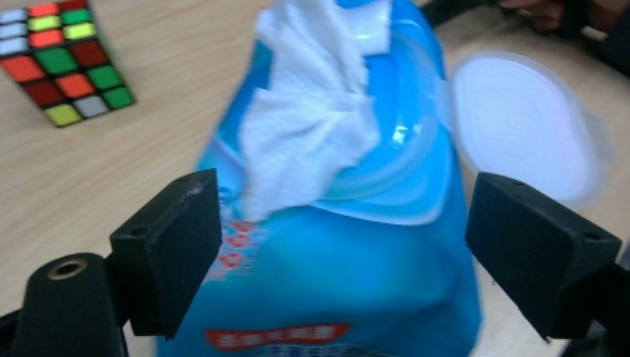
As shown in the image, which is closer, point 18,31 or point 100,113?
point 18,31

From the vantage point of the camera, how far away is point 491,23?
1.050ft

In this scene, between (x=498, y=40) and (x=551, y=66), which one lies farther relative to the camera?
(x=498, y=40)

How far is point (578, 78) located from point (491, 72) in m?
0.072

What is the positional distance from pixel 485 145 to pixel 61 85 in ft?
0.943

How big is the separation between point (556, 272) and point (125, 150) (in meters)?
0.237

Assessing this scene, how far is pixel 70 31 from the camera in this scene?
0.651 feet

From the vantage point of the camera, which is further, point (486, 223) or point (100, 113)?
point (100, 113)

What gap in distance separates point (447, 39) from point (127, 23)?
0.307 meters

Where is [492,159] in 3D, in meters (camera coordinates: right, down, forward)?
(0.120, -0.013, 0.218)

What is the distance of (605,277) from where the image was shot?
62 millimetres

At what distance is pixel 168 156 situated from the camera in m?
0.216

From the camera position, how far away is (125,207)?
19.3cm

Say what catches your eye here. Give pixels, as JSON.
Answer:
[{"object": "pack", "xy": [357, 274]}]

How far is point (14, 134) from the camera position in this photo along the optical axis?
8.84 inches

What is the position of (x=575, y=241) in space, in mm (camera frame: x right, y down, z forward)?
(50, 12, 62)

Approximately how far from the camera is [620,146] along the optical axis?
227 millimetres

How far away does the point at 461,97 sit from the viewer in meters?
0.254
